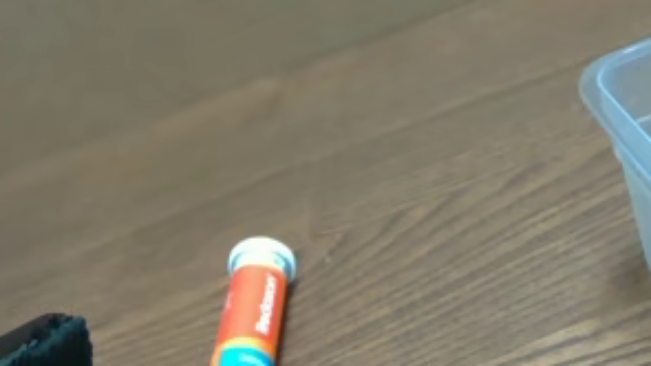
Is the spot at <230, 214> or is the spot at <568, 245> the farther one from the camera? the spot at <230, 214>
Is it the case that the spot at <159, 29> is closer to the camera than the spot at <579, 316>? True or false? false
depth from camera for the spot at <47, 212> ~57.1 cm
